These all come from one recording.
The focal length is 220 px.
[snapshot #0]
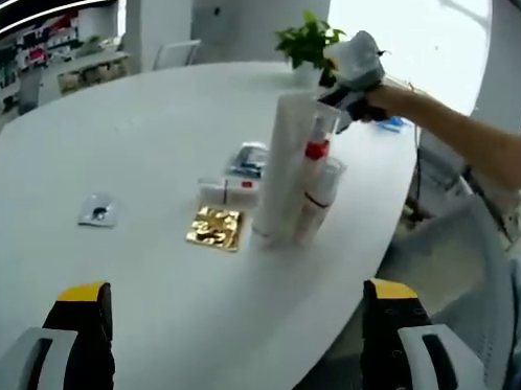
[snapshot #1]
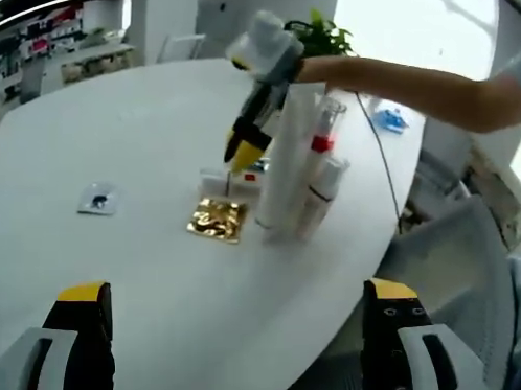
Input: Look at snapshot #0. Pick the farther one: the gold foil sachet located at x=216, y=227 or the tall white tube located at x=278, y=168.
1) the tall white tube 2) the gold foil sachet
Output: 2) the gold foil sachet
